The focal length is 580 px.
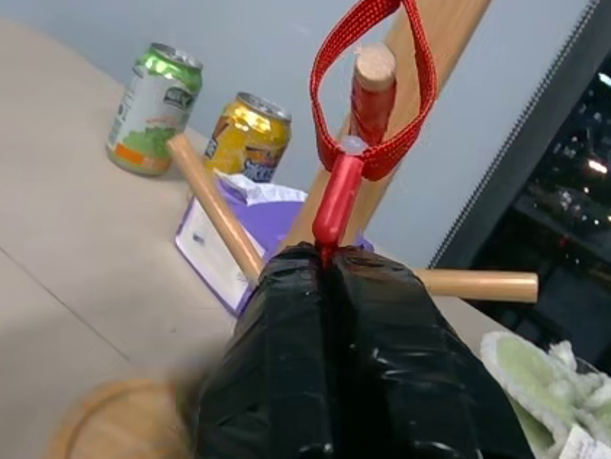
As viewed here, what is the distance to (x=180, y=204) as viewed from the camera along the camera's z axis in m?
0.524

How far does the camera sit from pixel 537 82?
0.719 m

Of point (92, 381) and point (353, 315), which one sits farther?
point (92, 381)

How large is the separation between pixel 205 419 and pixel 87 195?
43.5cm

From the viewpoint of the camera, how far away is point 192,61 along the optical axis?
1.667 feet

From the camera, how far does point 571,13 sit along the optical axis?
27.22 inches

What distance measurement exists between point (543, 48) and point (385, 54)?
683 millimetres

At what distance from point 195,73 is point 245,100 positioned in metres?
0.066

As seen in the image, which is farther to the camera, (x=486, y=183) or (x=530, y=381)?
(x=486, y=183)

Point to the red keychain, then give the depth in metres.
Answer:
[373,71], 0.107 metres

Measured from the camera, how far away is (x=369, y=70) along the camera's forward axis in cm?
10.7

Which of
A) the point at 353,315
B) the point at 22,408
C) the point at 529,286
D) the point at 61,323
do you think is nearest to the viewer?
the point at 353,315

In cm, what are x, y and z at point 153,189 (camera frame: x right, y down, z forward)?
(-14.3, -3.8, 52.7)

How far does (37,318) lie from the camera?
0.305 meters

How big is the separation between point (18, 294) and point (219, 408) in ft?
0.976

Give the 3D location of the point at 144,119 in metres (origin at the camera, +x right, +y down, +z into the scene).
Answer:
(-0.139, -0.095, 0.482)

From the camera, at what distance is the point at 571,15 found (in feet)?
2.270

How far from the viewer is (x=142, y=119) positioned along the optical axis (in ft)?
1.580
